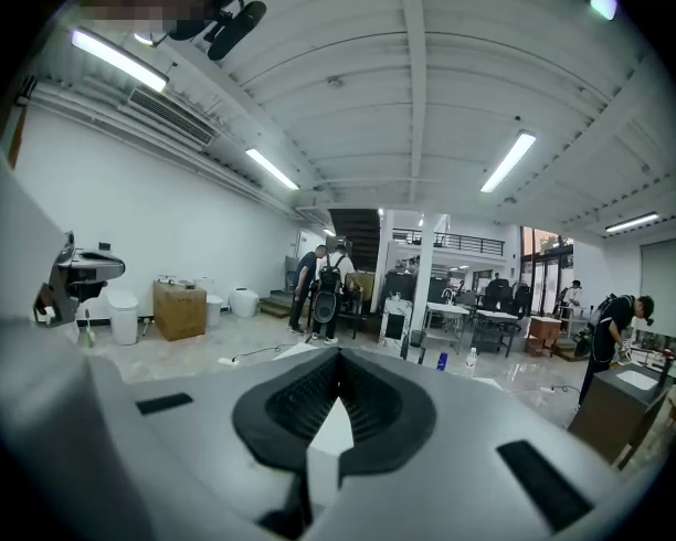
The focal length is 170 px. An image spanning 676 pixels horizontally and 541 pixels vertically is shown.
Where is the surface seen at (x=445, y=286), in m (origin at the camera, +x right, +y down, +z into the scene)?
(1.943, 0.298, 2.678)

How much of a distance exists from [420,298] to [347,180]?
2280 millimetres

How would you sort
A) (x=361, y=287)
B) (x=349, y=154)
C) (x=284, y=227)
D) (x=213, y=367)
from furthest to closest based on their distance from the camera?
(x=284, y=227)
(x=361, y=287)
(x=349, y=154)
(x=213, y=367)

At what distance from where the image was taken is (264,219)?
370.6cm

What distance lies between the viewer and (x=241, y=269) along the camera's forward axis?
3.249m

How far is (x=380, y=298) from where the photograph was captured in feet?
10.674

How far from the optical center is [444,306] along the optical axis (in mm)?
2584

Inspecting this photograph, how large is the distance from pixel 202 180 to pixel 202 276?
1658 mm

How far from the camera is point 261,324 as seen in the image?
8.959 ft

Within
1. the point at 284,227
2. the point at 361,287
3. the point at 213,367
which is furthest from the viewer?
the point at 284,227

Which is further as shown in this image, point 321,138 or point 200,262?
point 200,262

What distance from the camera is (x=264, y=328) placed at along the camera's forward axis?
259.3 centimetres

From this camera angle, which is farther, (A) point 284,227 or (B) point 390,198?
(A) point 284,227

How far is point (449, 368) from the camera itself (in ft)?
6.163

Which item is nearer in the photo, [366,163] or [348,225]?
[366,163]

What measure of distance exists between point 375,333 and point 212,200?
3859mm

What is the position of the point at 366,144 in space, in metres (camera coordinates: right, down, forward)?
(0.335, -1.538, 1.708)

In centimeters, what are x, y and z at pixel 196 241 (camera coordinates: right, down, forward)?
(-242.2, -48.4, 232.5)

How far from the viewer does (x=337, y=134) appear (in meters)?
1.608

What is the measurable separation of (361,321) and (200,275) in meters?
3.076

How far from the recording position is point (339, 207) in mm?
3146

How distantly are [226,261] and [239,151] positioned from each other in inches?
78.10

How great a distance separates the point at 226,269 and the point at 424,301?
370.0 centimetres
